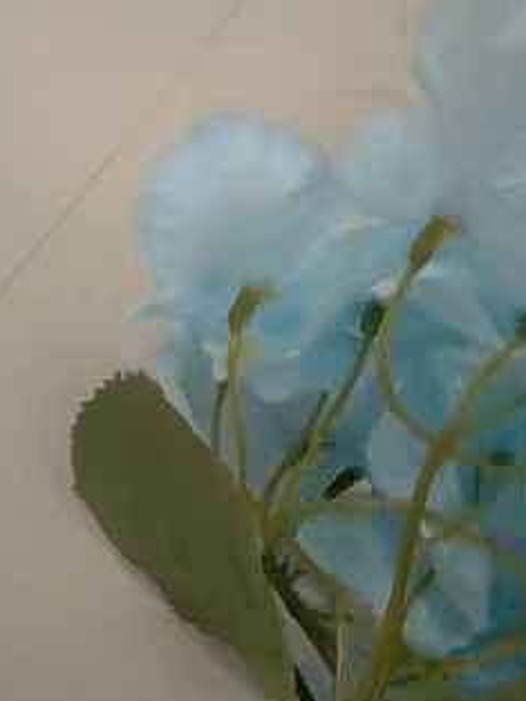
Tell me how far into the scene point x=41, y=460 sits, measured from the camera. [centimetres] 27.1 cm.
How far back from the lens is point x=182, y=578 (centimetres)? 23.2 cm.
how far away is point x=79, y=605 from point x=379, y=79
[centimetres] 18.5 cm.
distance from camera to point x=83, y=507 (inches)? 10.1 in.
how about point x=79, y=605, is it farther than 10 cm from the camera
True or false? True.
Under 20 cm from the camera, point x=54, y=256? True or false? False.
